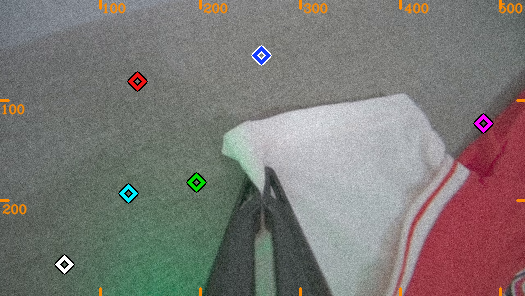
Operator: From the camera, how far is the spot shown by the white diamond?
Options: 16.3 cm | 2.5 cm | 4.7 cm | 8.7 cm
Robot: 8.7 cm
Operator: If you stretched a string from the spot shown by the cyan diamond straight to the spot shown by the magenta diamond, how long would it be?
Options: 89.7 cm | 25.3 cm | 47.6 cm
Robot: 25.3 cm
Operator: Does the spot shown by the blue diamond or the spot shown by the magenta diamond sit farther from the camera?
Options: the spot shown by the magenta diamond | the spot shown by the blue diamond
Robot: the spot shown by the magenta diamond
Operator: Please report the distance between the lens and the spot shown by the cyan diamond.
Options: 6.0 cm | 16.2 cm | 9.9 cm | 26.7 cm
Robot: 9.9 cm
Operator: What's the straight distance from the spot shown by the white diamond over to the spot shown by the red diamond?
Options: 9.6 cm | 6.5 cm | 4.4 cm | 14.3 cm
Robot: 9.6 cm
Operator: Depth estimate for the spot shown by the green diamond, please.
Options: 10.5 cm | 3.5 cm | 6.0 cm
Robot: 10.5 cm
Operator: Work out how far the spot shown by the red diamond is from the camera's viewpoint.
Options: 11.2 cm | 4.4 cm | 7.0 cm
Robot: 11.2 cm
